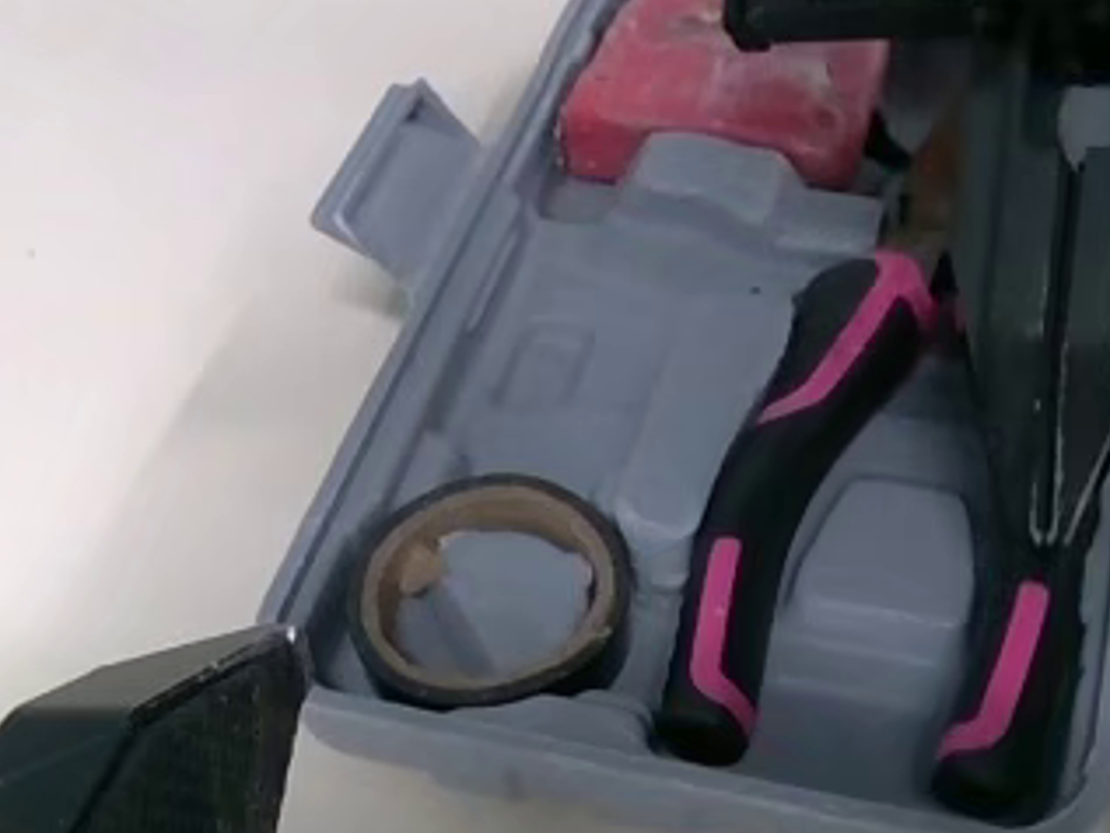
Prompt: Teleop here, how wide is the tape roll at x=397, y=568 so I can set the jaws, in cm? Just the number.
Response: 4

